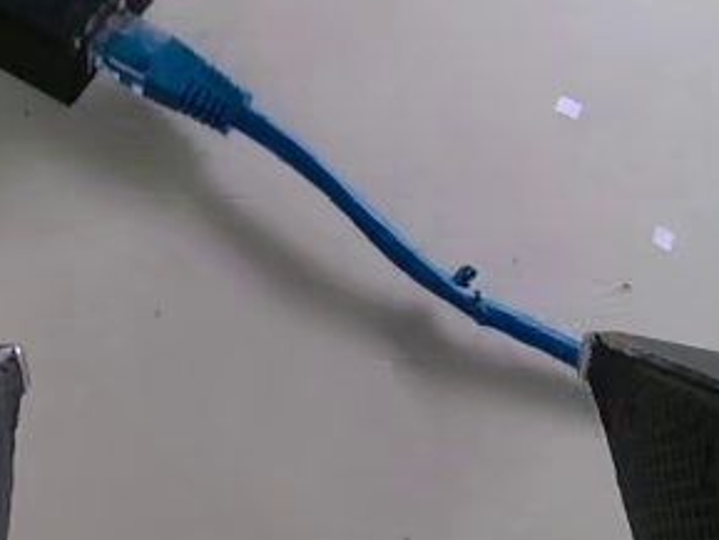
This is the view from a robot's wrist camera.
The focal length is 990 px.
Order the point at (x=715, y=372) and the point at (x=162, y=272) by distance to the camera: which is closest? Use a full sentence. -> In the comparison between the point at (x=715, y=372) and the point at (x=162, y=272), the closer to the camera is the point at (x=715, y=372).
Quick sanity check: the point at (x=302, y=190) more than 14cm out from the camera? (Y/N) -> Y
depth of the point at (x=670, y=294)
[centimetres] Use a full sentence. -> In this image, the depth of the point at (x=670, y=294) is roughly 22.0cm.
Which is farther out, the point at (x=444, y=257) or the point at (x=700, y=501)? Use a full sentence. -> Between the point at (x=444, y=257) and the point at (x=700, y=501), the one lying at greater depth is the point at (x=444, y=257).
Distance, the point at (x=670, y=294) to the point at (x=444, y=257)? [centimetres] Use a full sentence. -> A string stretched from the point at (x=670, y=294) to the point at (x=444, y=257) would measure 5.0cm.
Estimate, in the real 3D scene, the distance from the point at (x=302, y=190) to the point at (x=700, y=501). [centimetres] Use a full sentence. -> The estimated distance from the point at (x=700, y=501) to the point at (x=302, y=190) is 13.5cm.
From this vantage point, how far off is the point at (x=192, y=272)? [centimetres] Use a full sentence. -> Looking through the camera, the point at (x=192, y=272) is about 19.5cm away.
